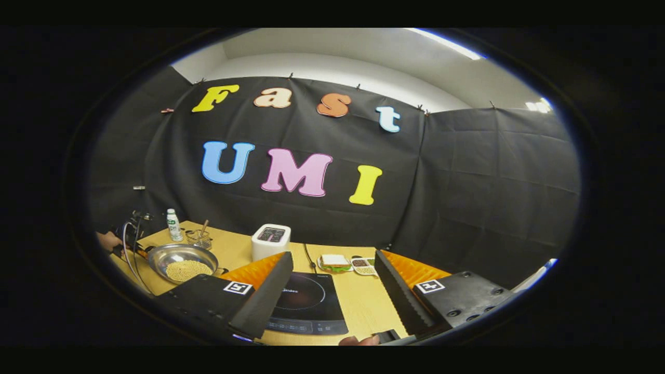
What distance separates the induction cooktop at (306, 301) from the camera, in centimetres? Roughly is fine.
Depth: 33 cm.

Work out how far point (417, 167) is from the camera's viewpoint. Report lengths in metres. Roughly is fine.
Somewhere near 0.91 m.

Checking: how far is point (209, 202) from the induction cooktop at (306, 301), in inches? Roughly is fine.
Looks like 32 in.

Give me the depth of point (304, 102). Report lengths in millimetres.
Close to 702 mm.

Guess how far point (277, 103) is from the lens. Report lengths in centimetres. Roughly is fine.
Depth: 68 cm.

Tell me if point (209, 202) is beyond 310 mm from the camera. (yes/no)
Yes

